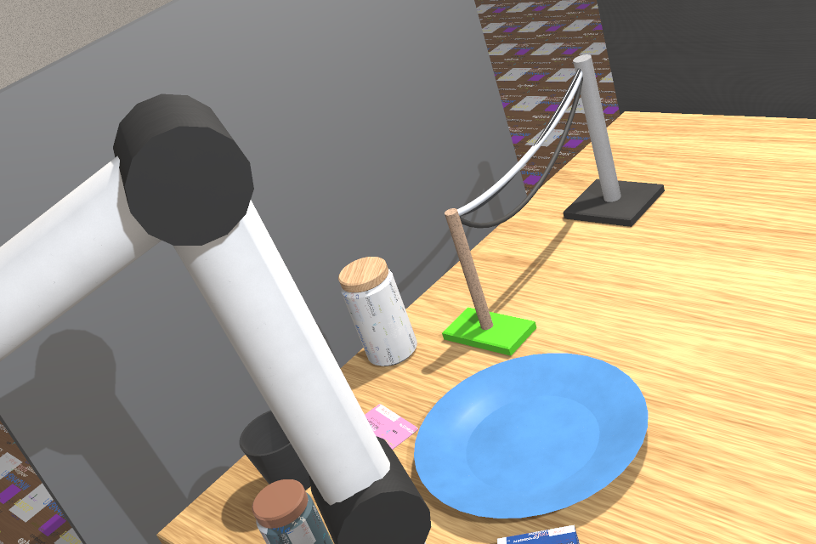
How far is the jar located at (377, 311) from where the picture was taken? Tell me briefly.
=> 4.1ft from the camera.
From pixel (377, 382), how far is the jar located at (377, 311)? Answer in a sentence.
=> They're about 0.3ft apart.
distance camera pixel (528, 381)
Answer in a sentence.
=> It's about 3.8ft away.
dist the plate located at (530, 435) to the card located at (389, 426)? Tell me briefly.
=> Roughly 0.6ft in a straight line.
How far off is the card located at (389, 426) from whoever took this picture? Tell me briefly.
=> Estimated at 3.9ft.
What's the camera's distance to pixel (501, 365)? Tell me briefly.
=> 3.9ft.
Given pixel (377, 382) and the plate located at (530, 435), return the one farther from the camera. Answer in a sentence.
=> Pixel (377, 382) lies farther out.
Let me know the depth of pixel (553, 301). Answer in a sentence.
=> Its depth is about 4.3ft.
